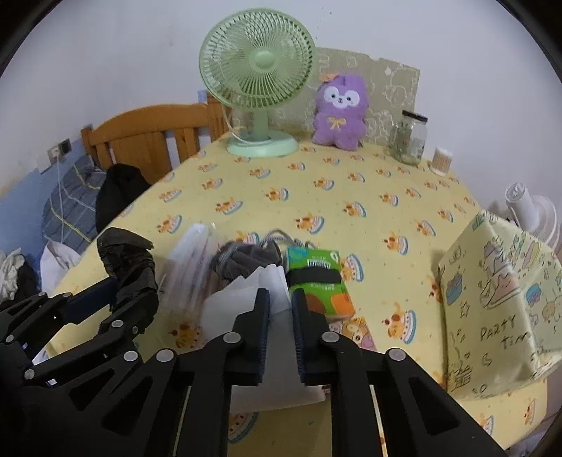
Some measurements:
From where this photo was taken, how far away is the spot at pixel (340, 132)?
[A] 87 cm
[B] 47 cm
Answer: B
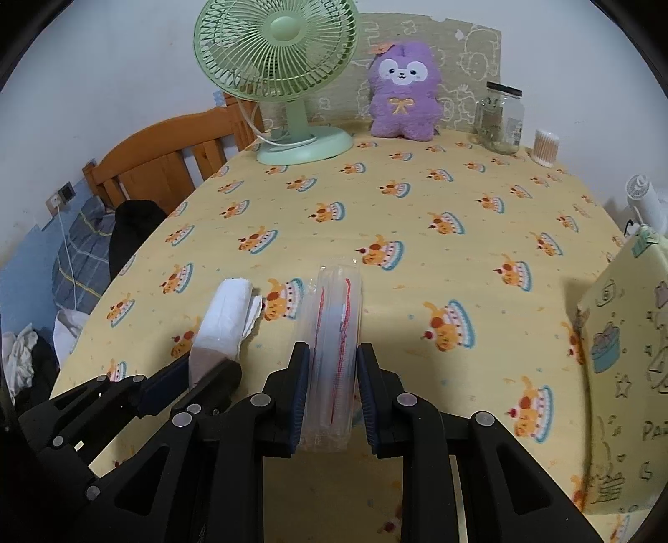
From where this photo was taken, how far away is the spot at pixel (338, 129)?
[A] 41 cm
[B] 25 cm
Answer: A
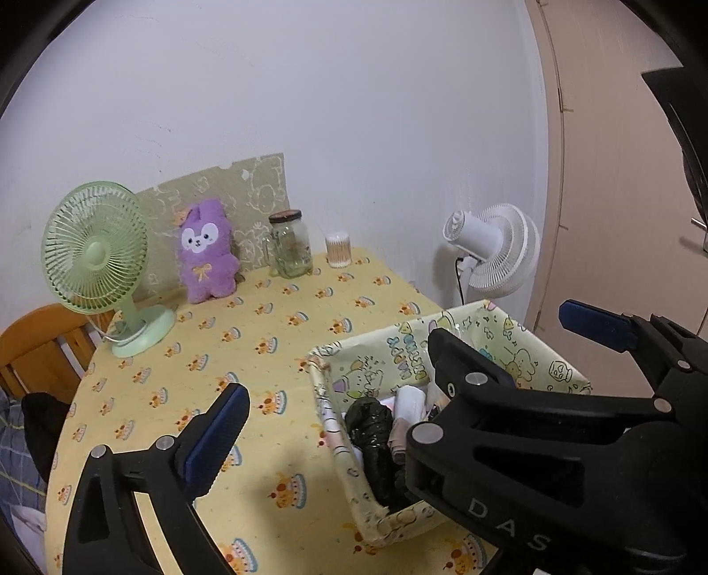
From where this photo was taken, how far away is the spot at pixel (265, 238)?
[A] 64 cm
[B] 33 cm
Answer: A
